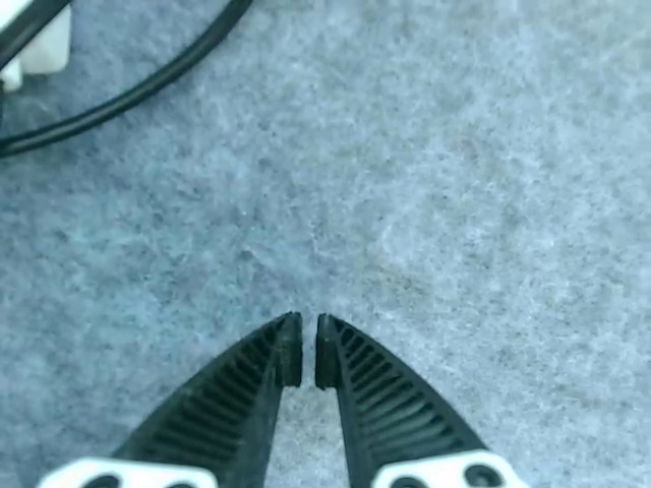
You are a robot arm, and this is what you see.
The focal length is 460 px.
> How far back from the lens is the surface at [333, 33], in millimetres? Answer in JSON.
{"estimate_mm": 134}
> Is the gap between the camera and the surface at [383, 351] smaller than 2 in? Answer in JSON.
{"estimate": false}
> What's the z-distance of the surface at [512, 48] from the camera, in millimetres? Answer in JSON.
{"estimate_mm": 140}
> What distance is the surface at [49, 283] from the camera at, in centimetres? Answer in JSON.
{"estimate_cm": 12.5}
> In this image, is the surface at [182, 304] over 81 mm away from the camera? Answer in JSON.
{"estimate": true}
